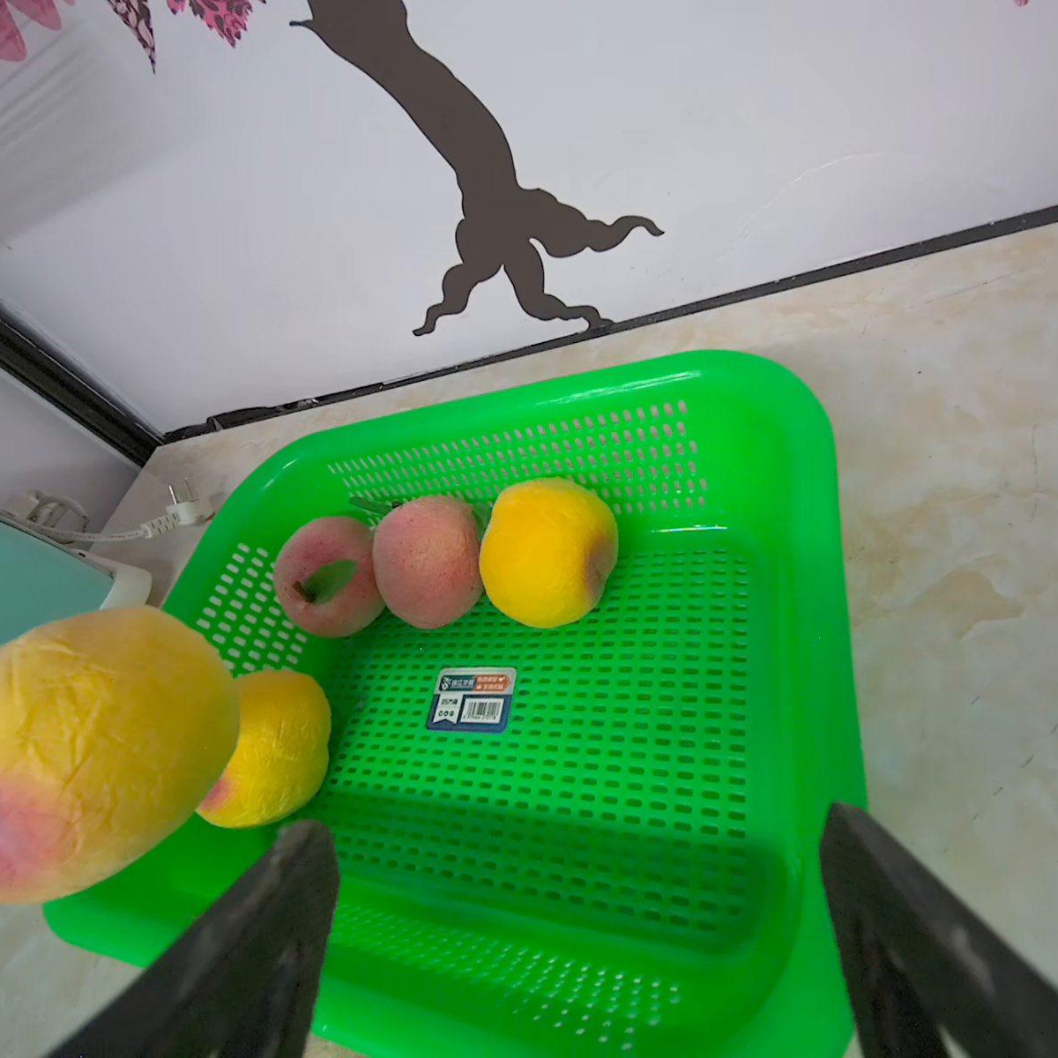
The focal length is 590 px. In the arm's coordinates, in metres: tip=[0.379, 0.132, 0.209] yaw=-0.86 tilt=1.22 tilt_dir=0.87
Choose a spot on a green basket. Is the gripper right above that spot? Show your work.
Green basket: pixel (581, 901)
Spot straight below the gripper: (778, 979)
Gap right in the picture ~ -0.082 m
Gap up in the picture ~ 0.030 m
Picture right, in the arm's axes = (cos(yaw), sin(yaw)) = (cos(-0.86), sin(-0.86)) = (0.652, -0.758)
Picture up, in the arm's axes = (-sin(yaw), cos(yaw)) = (0.758, 0.652)
Move = gap right * picture right + gap up * picture up = -0.082 * (0.652, -0.758) + 0.030 * (0.758, 0.652) = (-0.031, 0.082) m
Target = tip + move = (0.379, 0.132) + (-0.031, 0.082) = (0.348, 0.214) m
Length of the move = sqrt((-0.031)**2 + 0.082**2) = 0.088 m
Lined up (within 0.02 m)? 0.088 >= 0.02, so no
